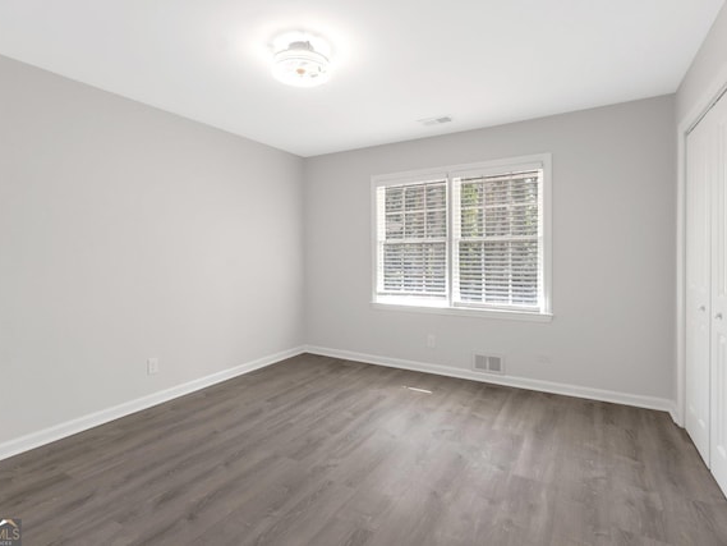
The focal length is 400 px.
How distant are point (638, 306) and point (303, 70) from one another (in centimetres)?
336

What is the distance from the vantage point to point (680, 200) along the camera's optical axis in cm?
315

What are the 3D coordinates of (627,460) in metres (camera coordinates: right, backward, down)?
(1.71, -2.65, 1.22)

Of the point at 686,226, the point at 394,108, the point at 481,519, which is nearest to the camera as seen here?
the point at 481,519

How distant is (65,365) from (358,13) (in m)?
3.17

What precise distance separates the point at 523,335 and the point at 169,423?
3349 millimetres

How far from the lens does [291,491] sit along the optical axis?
2271 mm

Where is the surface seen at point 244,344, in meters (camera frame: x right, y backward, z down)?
(-1.37, -4.53, 0.82)

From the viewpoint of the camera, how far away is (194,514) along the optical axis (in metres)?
2.05

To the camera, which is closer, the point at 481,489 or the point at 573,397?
the point at 481,489

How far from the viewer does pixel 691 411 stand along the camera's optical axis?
294cm

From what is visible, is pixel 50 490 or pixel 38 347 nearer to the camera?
pixel 50 490

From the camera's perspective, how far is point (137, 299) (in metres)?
3.41

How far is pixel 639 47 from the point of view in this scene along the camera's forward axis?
8.76 feet

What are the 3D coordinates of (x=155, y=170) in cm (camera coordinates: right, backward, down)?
(-189, -354, -93)

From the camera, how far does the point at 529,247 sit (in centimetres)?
404

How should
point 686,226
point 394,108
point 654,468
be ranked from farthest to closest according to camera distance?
1. point 394,108
2. point 686,226
3. point 654,468

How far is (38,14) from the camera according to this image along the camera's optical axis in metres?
2.15

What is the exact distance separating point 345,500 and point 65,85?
348 centimetres

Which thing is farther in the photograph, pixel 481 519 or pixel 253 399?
pixel 253 399

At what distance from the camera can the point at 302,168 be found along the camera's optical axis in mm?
5397

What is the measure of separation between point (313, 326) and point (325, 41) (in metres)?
3.68

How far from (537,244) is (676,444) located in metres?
1.92
